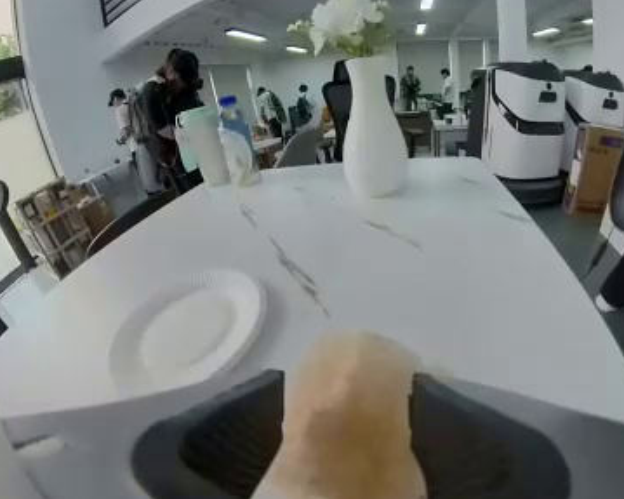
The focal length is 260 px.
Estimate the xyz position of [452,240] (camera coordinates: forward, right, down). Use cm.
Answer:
(26.1, 15.4, -0.9)

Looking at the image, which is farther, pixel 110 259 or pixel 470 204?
pixel 110 259

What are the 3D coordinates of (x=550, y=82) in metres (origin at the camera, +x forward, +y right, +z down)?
(1.158, 1.589, -1.150)

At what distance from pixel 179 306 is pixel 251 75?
592.2 cm

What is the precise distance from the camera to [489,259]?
0.221 metres

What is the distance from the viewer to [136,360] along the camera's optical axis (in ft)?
0.653

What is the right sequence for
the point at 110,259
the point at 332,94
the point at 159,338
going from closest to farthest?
1. the point at 159,338
2. the point at 110,259
3. the point at 332,94

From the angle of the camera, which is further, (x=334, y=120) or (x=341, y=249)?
(x=334, y=120)

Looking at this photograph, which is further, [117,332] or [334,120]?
[334,120]

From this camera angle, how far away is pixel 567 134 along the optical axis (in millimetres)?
1347

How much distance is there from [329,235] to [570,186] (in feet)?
7.285

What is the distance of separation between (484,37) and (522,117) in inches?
183.79

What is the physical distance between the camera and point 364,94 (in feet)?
1.092

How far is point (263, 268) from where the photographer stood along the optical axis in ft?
0.945

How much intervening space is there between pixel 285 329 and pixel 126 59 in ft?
17.387

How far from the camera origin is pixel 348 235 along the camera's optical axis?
12.39 inches

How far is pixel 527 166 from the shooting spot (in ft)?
4.848

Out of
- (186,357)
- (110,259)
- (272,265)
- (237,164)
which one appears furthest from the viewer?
(237,164)

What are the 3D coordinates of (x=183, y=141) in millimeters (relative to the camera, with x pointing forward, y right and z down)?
(577, -312, -254)

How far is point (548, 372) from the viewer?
0.118 m

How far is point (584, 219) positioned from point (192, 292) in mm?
2371

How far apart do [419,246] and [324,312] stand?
0.130m

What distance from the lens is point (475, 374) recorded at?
0.136 m
